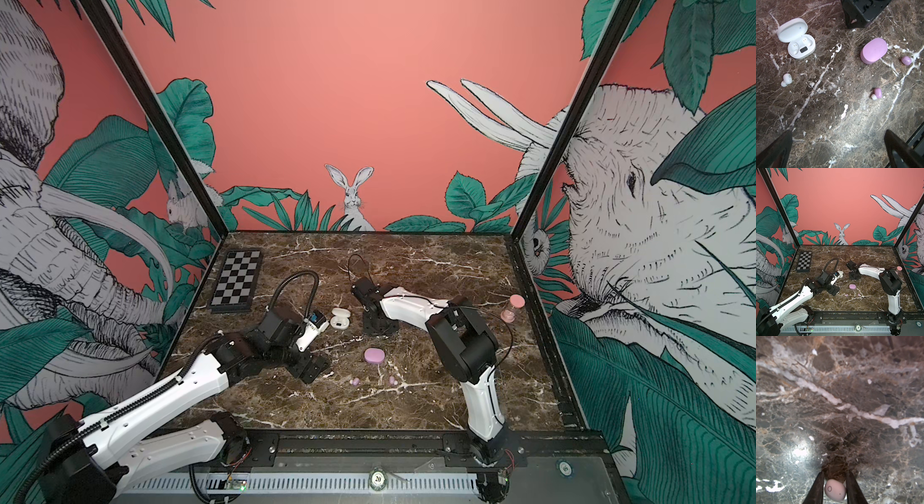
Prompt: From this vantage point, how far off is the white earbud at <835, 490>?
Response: Somewhere near 3.3 in.

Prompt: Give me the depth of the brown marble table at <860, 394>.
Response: 3.1 in from the camera.

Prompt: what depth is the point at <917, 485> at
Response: 4.0 in from the camera.

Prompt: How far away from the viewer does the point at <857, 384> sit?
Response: Depth: 3.0 in.

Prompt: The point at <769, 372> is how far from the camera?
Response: Roughly 2.8 in from the viewpoint.

